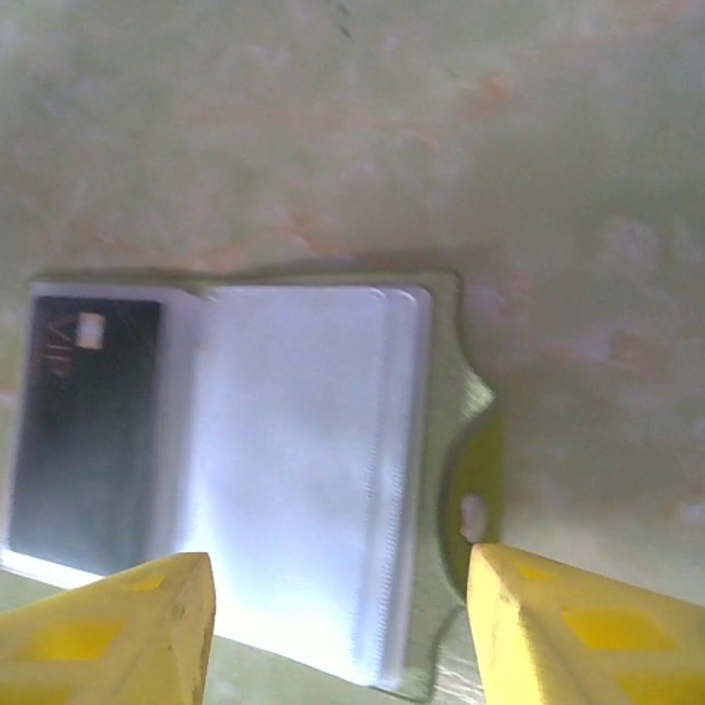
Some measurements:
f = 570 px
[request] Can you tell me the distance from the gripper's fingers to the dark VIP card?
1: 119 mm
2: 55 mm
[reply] 1
